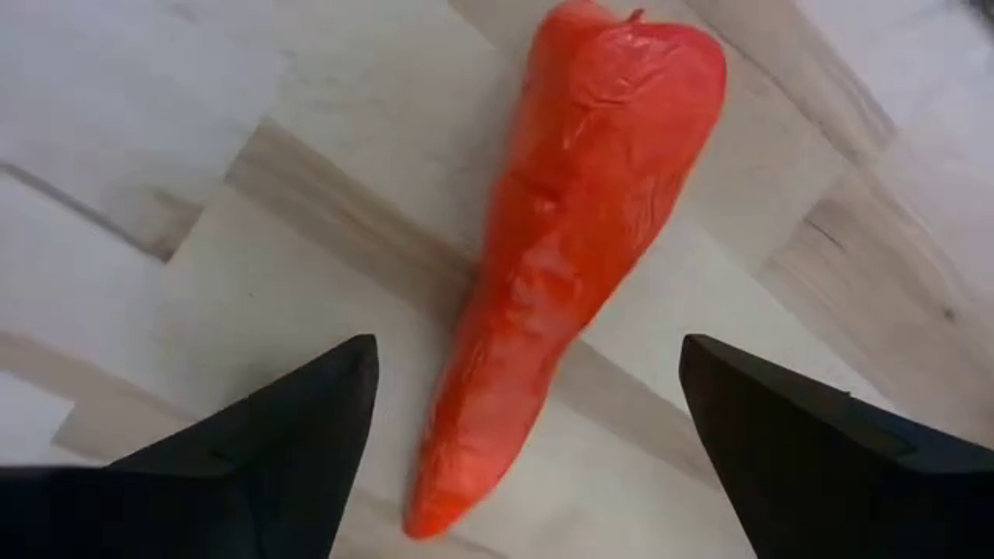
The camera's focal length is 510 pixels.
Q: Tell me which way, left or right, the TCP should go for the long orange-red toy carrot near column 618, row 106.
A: The answer is right.
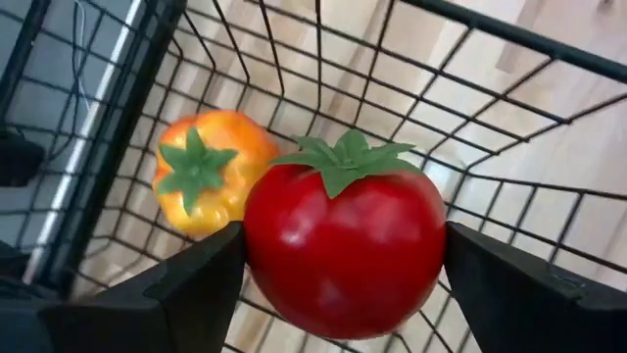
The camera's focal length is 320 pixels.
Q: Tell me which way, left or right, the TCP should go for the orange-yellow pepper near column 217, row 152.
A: The answer is left.
